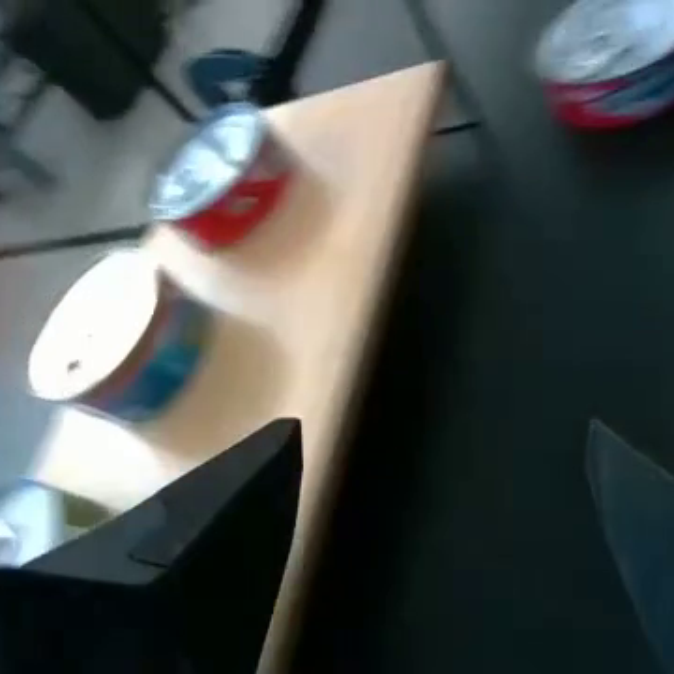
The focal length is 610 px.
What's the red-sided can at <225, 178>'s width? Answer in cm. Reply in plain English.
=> Measured across, the red-sided can at <225, 178> comes to 7.2 cm.
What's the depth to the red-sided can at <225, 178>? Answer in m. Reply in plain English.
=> The estimated depth of the red-sided can at <225, 178> from the camera is 0.326 m.
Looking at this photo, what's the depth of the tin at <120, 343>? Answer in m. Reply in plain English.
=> The range from the camera to the tin at <120, 343> is 0.281 m.
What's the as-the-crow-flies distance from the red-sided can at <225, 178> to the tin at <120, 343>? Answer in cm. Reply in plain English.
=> A string stretched from the red-sided can at <225, 178> to the tin at <120, 343> would measure 10.6 cm.
